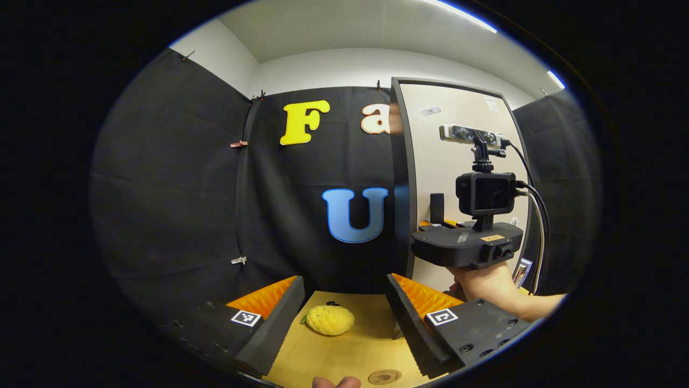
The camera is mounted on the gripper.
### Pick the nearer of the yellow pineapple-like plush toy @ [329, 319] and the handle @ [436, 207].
the handle

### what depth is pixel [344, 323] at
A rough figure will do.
~17 in

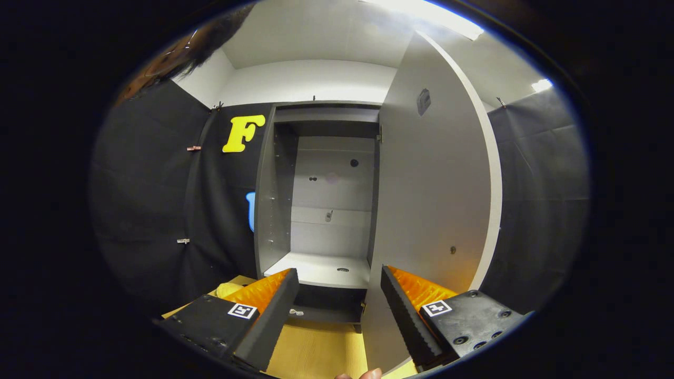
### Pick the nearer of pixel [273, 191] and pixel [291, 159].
pixel [273, 191]

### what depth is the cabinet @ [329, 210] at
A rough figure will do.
~31 in

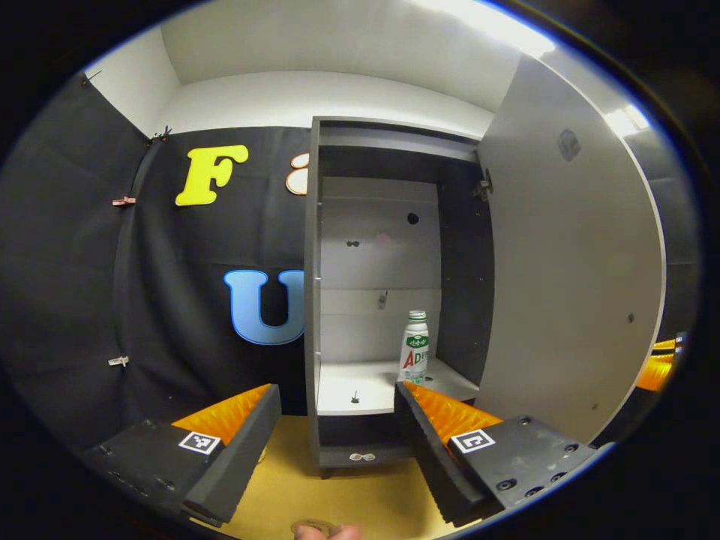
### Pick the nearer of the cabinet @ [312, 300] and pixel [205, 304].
the cabinet @ [312, 300]

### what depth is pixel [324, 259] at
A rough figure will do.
~25 in

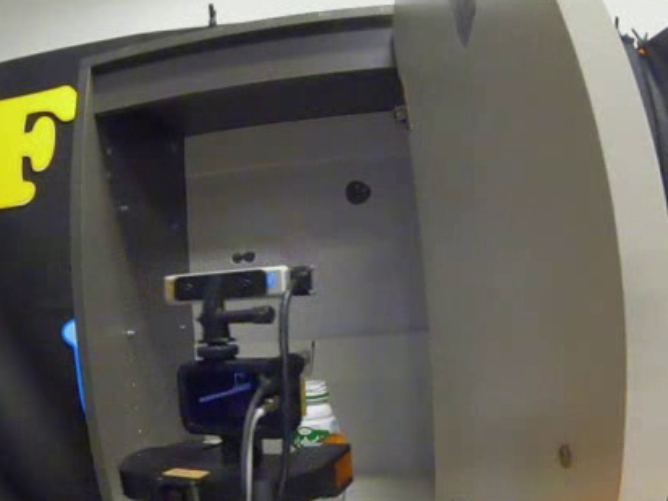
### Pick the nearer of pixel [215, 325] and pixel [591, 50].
pixel [591, 50]

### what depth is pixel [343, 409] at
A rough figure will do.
~31 in

